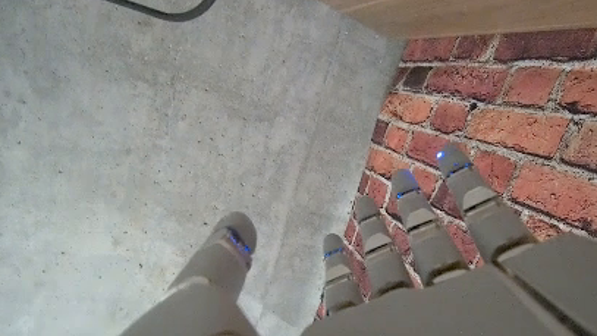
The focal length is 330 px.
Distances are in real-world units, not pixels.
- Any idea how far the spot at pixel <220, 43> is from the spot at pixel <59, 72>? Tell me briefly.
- Somewhere around 31.3 cm.
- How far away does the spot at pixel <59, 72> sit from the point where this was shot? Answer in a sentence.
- I'd estimate 71.6 cm.
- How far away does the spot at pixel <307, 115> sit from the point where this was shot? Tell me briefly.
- About 88.4 cm.
